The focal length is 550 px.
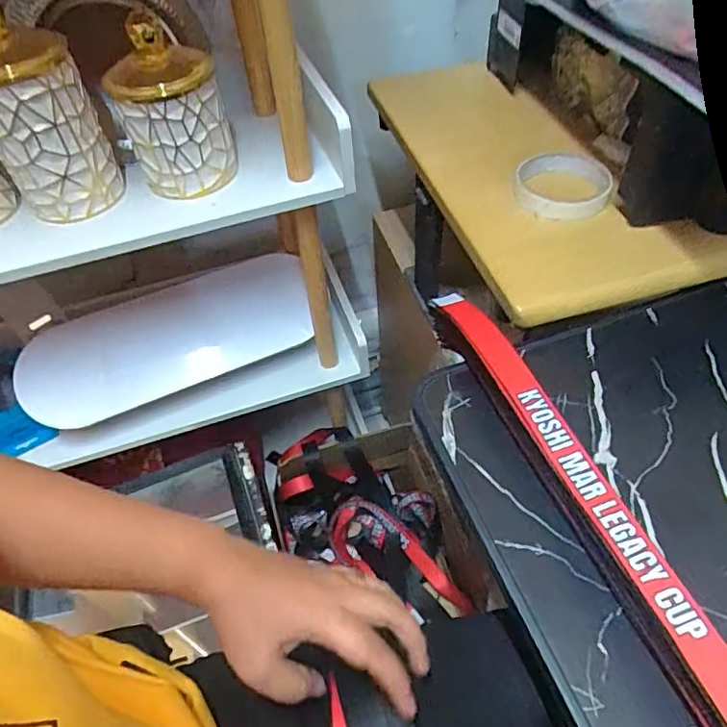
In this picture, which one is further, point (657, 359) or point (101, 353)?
point (101, 353)

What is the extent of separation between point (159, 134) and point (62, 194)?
118 mm

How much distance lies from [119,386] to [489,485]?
774 mm

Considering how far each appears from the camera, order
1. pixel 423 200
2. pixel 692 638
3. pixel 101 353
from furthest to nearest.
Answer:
pixel 101 353 → pixel 423 200 → pixel 692 638

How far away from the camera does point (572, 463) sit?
358 mm

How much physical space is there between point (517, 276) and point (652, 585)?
10.53 inches

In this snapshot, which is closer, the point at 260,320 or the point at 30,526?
the point at 30,526

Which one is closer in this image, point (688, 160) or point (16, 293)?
point (688, 160)

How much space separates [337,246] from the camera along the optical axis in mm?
1083

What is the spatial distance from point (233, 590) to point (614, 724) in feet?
0.75

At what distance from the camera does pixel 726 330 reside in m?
0.47

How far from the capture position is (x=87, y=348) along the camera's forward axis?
878mm

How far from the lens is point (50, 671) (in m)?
0.21

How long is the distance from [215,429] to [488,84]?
0.83 metres

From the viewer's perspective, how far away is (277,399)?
31.65 inches

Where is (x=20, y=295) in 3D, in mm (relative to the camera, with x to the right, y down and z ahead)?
(-506, -100, 814)

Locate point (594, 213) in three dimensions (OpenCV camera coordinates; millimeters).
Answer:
(220, -143, 526)

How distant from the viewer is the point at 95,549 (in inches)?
14.14

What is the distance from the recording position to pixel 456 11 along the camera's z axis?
0.86m

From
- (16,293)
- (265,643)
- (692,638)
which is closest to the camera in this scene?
(692,638)

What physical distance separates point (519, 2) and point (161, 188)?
46.2 cm

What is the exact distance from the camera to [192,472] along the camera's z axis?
87.4 centimetres

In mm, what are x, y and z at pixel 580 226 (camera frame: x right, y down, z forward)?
(204, -129, 520)
